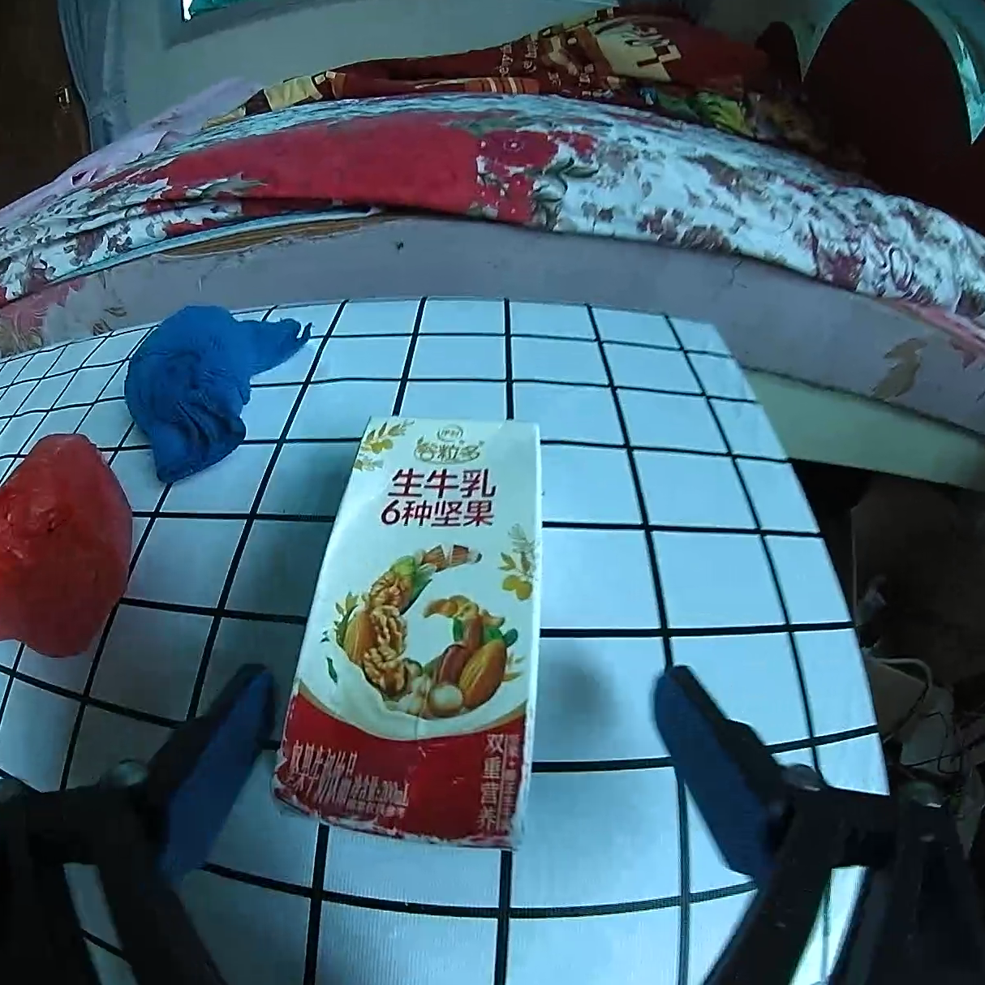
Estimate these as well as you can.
1. Would you mind estimating how wide the milk carton is? Answer in a sentence.
A gripper closing on the milk carton needs an opening of about 4.7 centimeters.
2. how far away is the red bag from the camera in this shot
Answer in a sentence.
The photo places the red bag at a depth of 11.0 centimeters.
